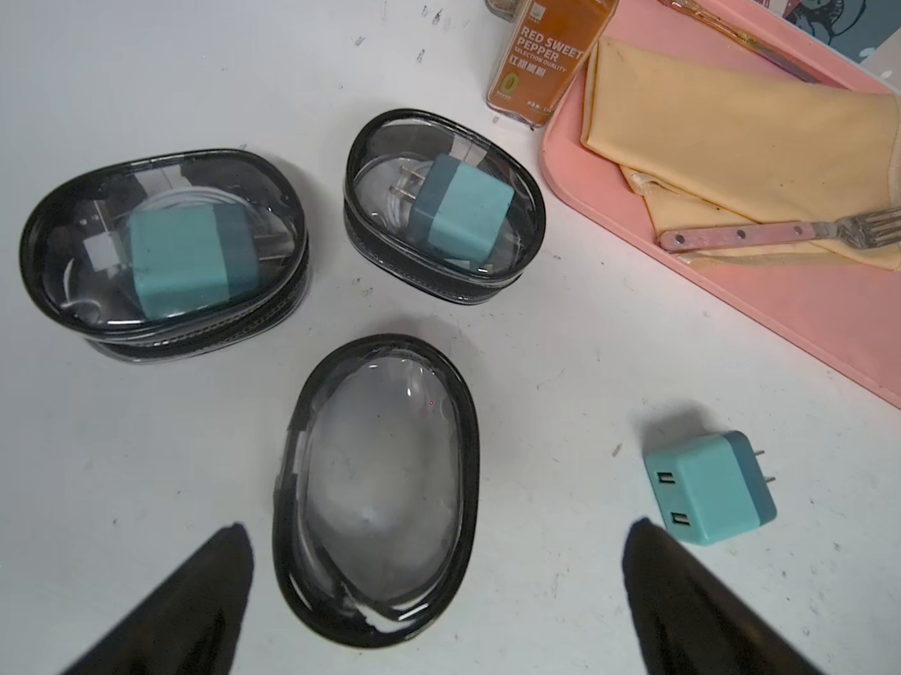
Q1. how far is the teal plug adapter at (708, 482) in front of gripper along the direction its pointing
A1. 8.3 cm

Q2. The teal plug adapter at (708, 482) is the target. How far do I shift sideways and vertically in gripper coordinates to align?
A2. right 12.9 cm; down 7.5 cm

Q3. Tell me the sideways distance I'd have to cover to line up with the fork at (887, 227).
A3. right 32.6 cm

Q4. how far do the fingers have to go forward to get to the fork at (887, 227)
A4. 23.7 cm

